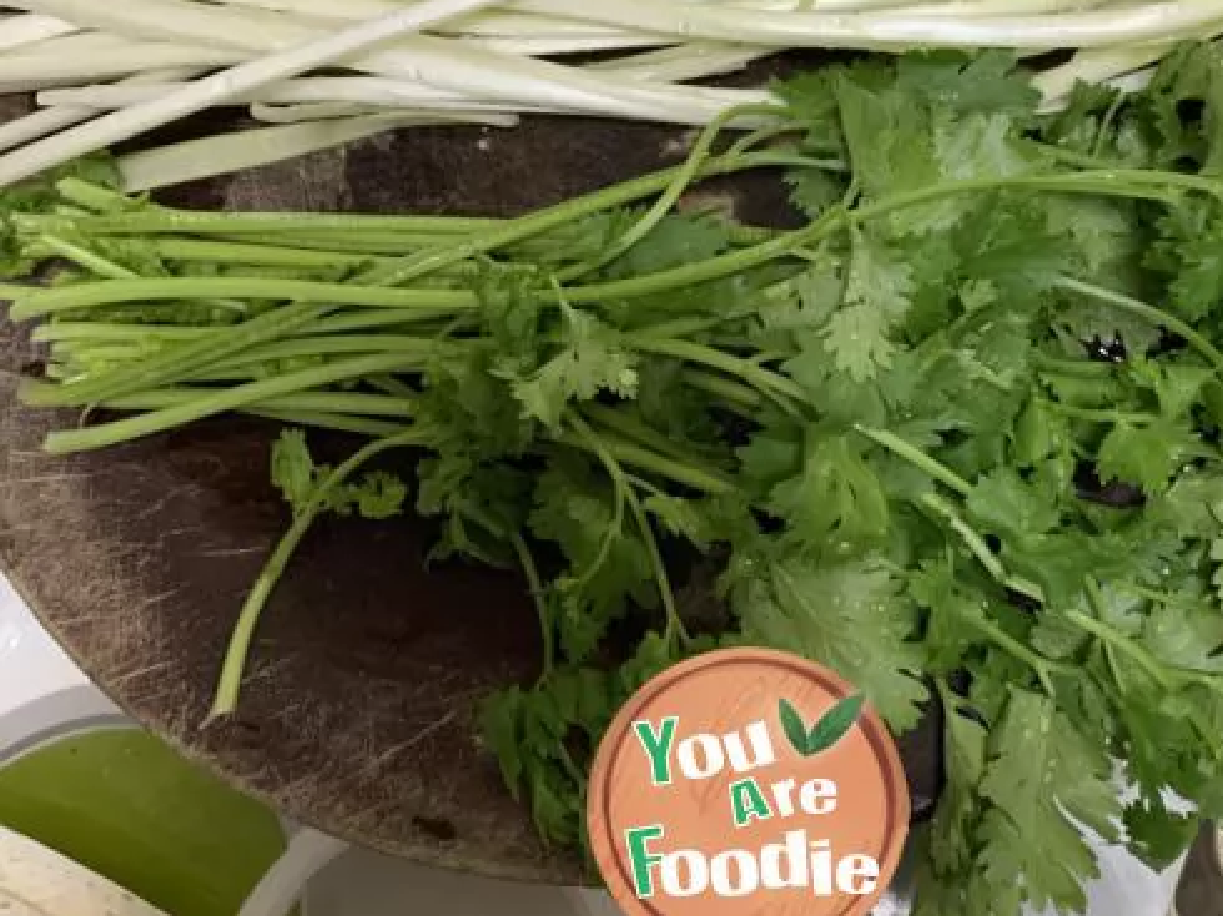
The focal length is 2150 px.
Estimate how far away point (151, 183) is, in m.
0.46
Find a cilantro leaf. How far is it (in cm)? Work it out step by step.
Position in the image: (837, 622)
Edge pixels: (735, 557), (924, 687)
Size in pixels = √((924 − 735)² + (687 − 557)²) = 229 px
Physical size ≈ 4.3 cm
Depth = focal length × physical size / size in pixels = 2150 × 4.3 / 229 = 40.4 cm
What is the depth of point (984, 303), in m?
0.40
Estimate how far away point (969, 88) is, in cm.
42.3
